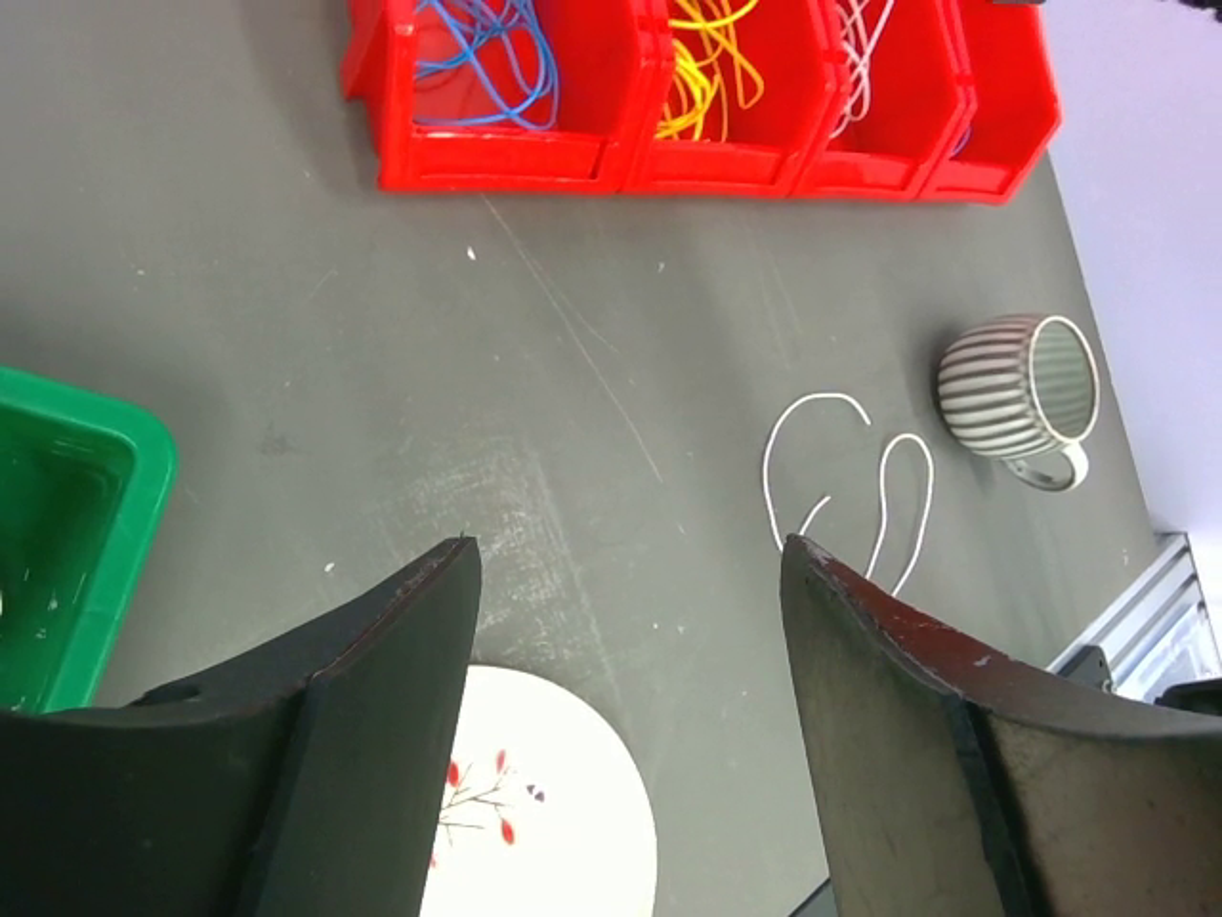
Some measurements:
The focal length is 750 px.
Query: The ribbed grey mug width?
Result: 110mm
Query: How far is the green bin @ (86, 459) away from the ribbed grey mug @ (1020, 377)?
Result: 498mm
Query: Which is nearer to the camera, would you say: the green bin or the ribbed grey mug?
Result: The green bin
